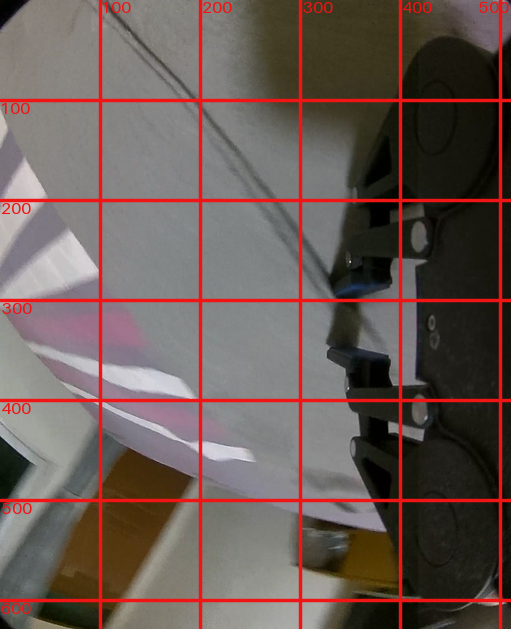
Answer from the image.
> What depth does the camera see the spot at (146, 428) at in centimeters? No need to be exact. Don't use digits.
Sixty-six centimetres
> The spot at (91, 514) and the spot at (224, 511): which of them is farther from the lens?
The spot at (224, 511)
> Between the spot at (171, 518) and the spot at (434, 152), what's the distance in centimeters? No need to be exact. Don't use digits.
Two hundred eighty-eight centimetres
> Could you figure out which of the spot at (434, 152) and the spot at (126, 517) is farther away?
The spot at (126, 517)
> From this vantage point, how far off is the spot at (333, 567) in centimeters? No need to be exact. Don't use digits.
One hundred thirty-four centimetres
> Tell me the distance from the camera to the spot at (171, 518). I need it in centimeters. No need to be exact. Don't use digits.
Two hundred nine centimetres
